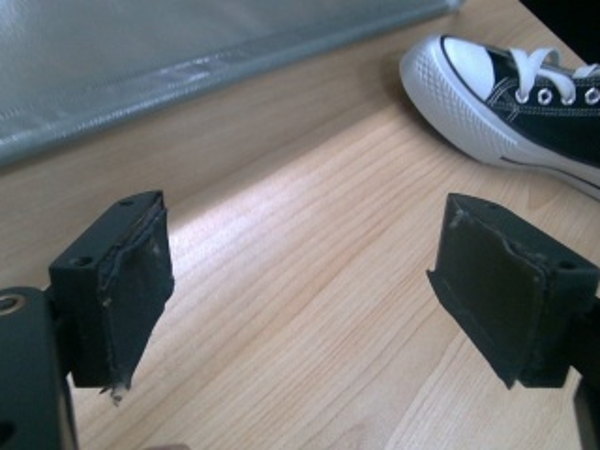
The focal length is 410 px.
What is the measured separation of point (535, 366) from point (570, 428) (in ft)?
0.632

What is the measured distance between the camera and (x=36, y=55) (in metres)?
0.194

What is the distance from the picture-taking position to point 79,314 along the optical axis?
7.1 cm

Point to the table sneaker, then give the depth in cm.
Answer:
(557,104), 27.6 cm

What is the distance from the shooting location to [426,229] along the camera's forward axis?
0.816 feet

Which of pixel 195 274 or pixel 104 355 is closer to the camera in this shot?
pixel 104 355

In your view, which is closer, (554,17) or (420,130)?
(420,130)

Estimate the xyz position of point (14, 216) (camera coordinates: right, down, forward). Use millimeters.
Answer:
(-116, -3, 158)

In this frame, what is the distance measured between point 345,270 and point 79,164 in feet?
0.451

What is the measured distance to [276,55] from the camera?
0.261 m

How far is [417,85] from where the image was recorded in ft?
0.897

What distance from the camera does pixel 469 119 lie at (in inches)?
10.72

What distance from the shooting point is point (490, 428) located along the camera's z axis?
202 mm

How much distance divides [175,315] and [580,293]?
0.139 meters

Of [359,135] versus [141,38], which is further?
[359,135]

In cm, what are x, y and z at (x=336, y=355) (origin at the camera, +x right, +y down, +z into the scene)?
(1.6, 6.0, 18.7)

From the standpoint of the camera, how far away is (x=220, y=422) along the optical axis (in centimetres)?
15.4

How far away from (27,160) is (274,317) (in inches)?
5.06
